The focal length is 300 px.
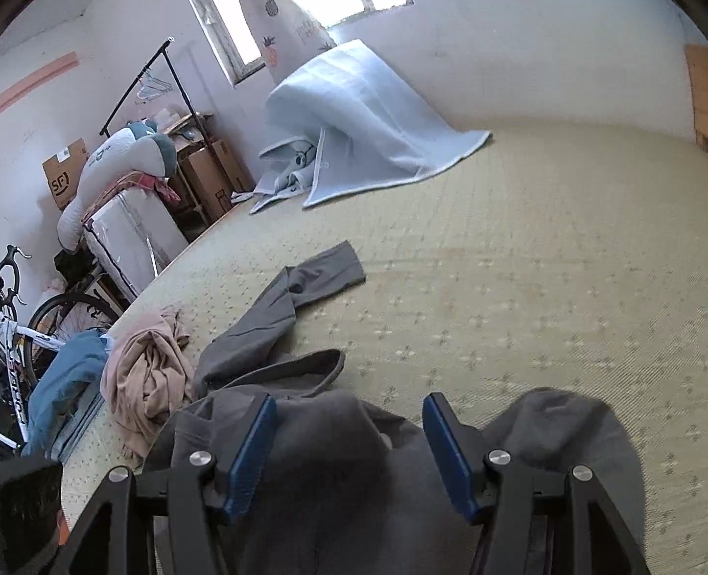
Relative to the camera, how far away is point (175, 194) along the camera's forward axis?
1.169m

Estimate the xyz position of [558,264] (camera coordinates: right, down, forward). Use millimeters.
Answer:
(242, -35, 298)

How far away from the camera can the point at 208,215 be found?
1.420 meters

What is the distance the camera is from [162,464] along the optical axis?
0.220m

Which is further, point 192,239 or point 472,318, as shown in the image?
point 192,239

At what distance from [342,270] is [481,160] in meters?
0.472

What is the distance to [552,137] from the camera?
66.0cm

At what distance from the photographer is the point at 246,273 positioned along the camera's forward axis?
1.855 ft

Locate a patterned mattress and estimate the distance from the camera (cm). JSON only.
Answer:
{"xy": [528, 284], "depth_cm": 29.2}

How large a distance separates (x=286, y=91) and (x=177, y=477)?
1.071 metres

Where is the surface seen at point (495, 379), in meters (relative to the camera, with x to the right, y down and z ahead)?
(0.119, 0.075, 0.225)

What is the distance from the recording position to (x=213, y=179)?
1.332 metres

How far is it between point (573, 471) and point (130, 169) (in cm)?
146.7

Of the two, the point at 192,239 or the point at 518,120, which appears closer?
the point at 518,120

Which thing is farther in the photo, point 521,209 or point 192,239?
point 192,239

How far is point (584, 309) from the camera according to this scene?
0.782ft

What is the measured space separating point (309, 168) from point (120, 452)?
0.864m

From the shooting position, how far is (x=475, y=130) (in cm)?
81.6
